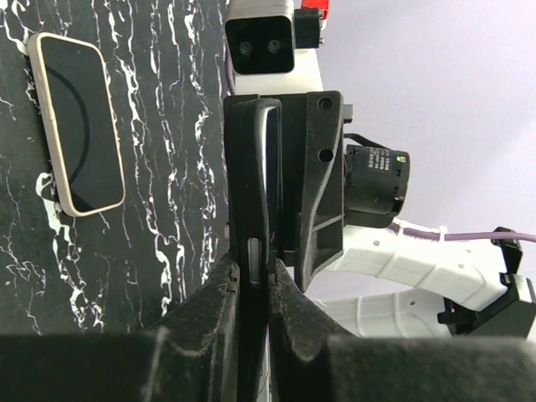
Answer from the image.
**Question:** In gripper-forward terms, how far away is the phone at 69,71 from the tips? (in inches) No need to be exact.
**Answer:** 9 inches.

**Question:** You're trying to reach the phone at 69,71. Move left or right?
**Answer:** Left.

